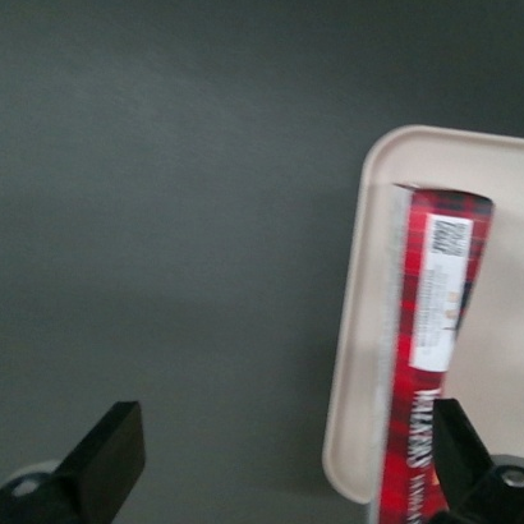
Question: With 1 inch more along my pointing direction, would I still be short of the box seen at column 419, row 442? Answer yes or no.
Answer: Yes

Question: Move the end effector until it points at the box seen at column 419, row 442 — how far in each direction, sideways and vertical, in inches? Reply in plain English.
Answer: Translate 2.4 inches right and 2.2 inches down.

